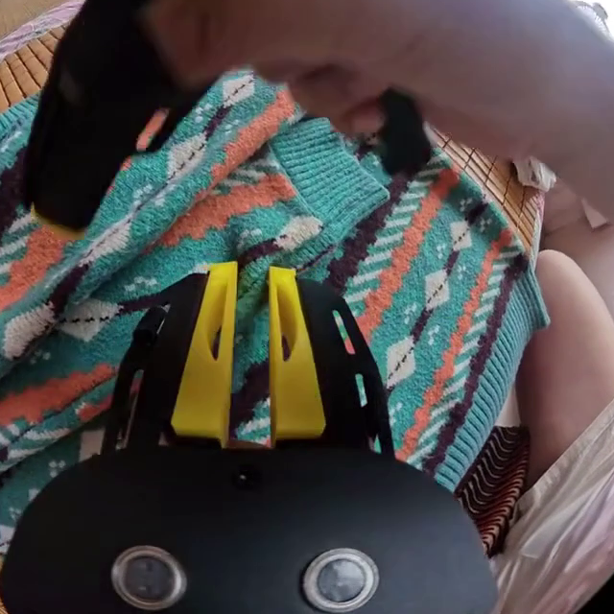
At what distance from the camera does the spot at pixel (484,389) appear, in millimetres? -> About 228 millimetres.
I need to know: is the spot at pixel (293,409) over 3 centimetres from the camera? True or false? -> True.
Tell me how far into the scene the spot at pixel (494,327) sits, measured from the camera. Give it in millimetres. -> About 243 millimetres.
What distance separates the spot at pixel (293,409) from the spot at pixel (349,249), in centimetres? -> About 14.6 centimetres.
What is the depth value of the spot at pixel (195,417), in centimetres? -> About 6.4 centimetres.
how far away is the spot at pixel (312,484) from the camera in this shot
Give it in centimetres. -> About 5.1 centimetres.
